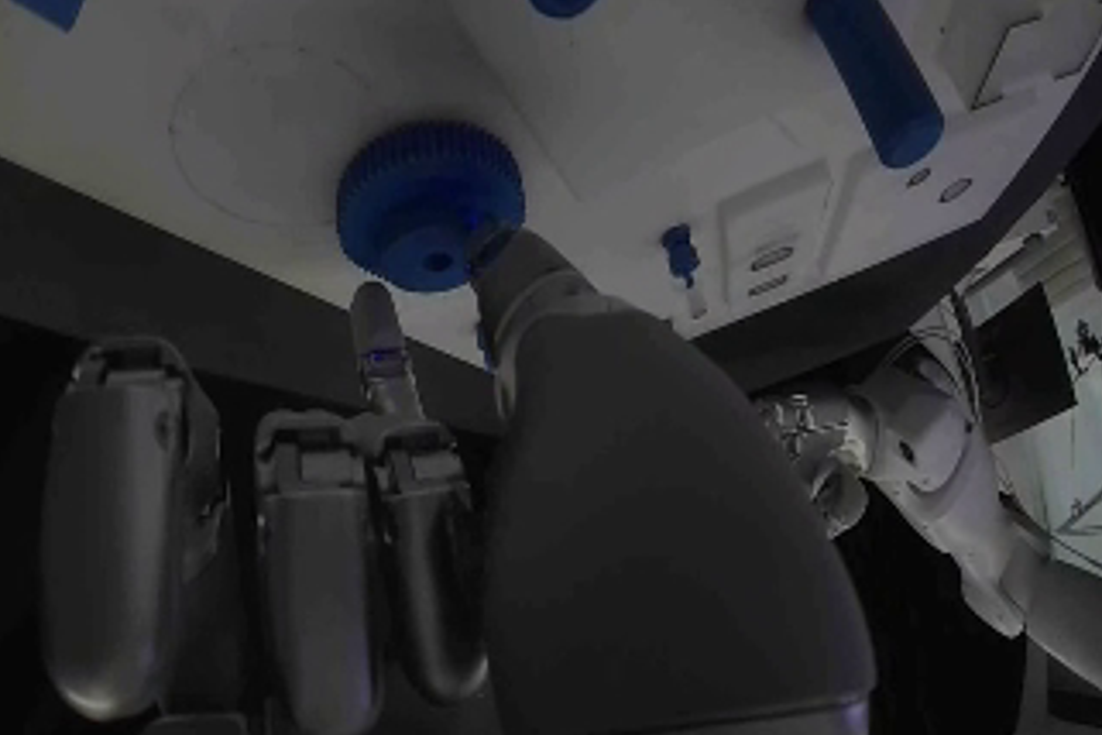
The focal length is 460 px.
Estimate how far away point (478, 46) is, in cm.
8.8
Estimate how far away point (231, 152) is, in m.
0.11
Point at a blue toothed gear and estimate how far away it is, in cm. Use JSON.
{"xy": [410, 204], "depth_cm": 12.8}
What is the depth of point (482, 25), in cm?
8.3
